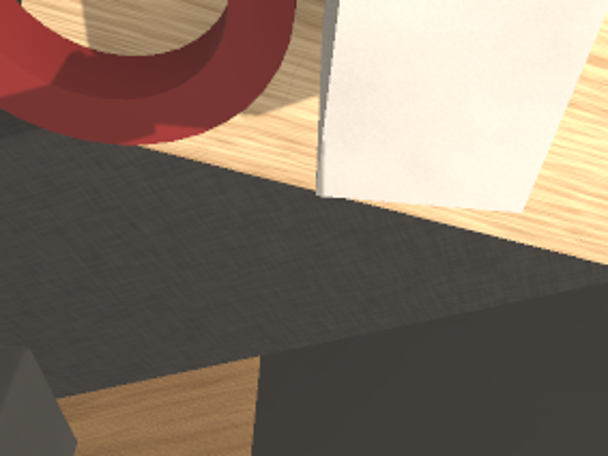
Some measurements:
point (160, 151) or point (187, 364) closer to end-of-arm tool: point (160, 151)
